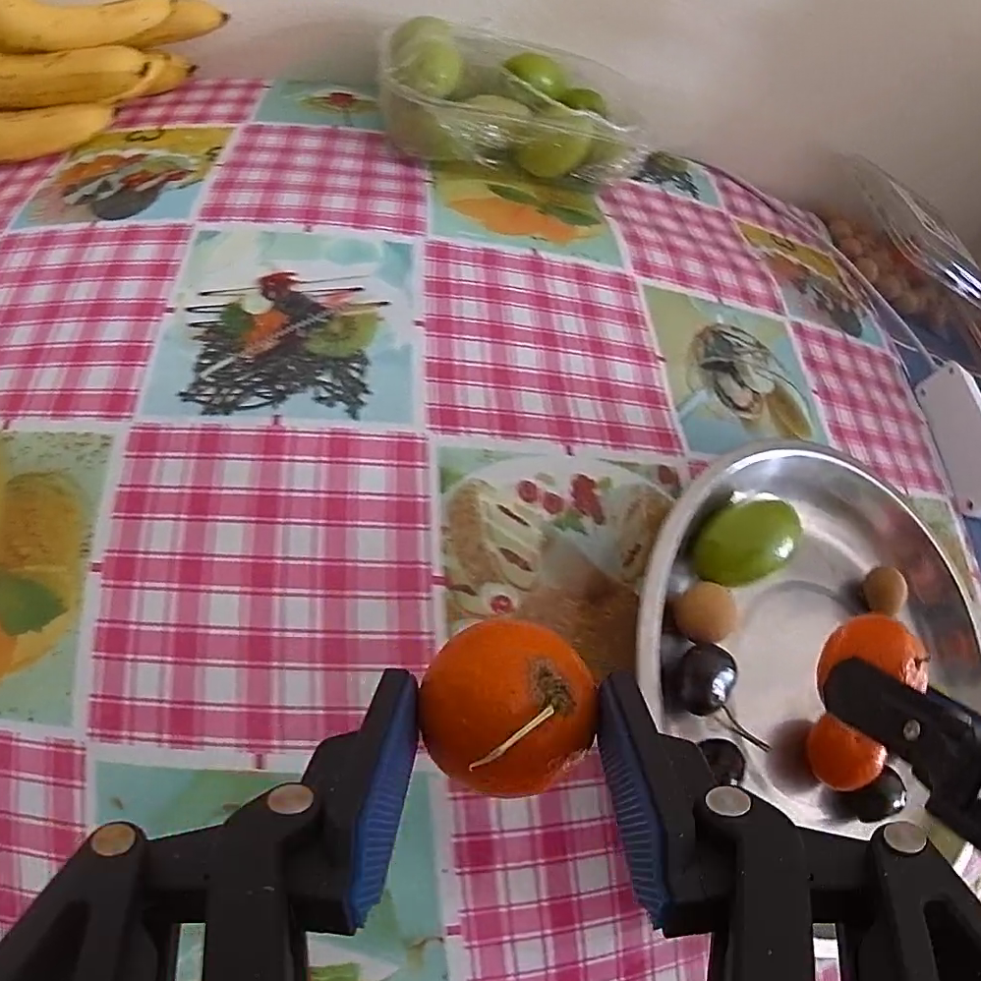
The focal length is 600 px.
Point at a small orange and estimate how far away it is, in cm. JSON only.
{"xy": [509, 702], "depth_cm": 10.5}
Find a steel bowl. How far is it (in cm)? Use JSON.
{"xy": [859, 529], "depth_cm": 28.6}
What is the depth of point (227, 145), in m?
0.29
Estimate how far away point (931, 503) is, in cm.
33.9
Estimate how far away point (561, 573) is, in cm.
23.6
